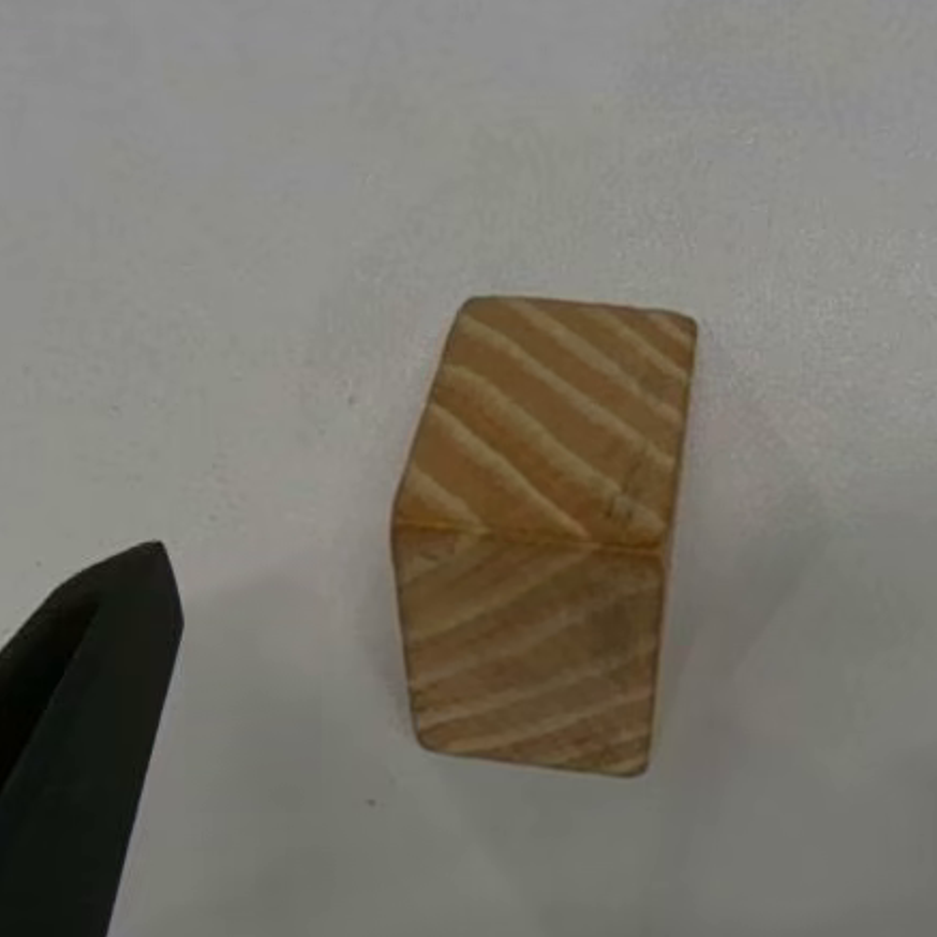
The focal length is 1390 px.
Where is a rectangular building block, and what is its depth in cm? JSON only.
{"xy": [543, 466], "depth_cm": 12.7}
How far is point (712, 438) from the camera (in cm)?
14.5
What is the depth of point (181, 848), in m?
0.151
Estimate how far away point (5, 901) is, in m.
0.084
